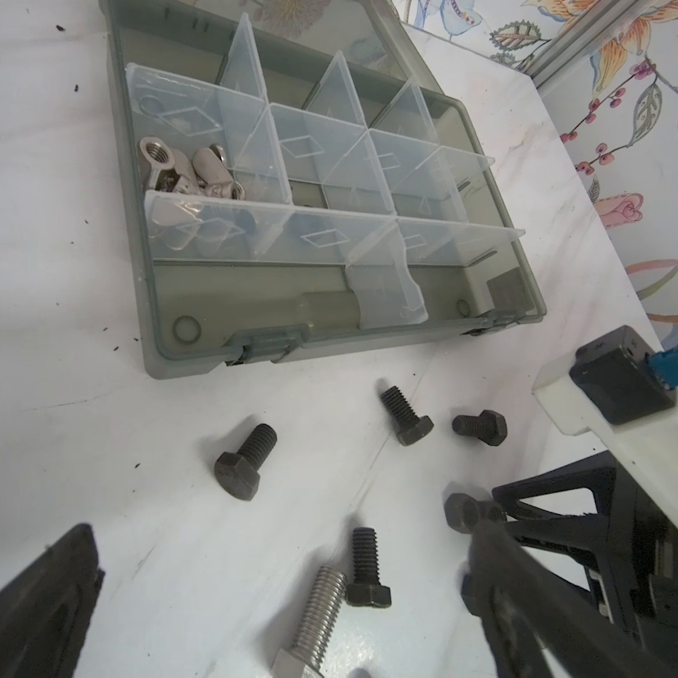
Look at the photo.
You're looking through the wrist camera. How would you move to aim straight at the silver screw at (315, 629)?
right: 1.5 centimetres / down: 10.7 centimetres
Which way is the black screw at (413, 427), left or right of the gripper jaws?
right
How far does the hand have to reach forward to get level with the black screw at (413, 427)?
approximately 12.5 centimetres
Advance the TCP 5.5 centimetres along its approach direction: would it remain short of the silver screw at (315, 629)? Reply YES or NO.
NO
